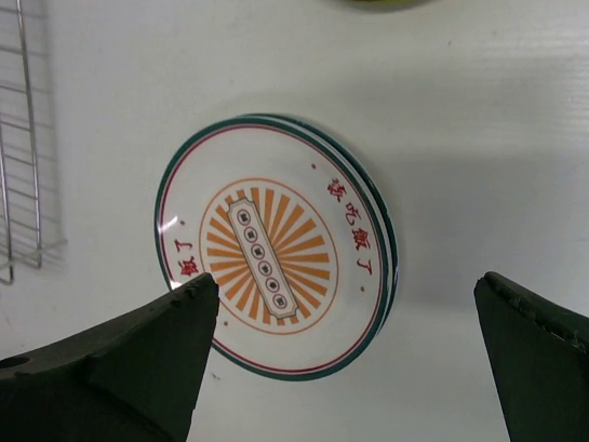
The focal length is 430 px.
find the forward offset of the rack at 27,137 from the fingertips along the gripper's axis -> 22.9 cm
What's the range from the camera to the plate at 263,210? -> 27.9 cm
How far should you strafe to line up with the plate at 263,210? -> left by 5.5 cm
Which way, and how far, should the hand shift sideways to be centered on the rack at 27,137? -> left by 29.1 cm
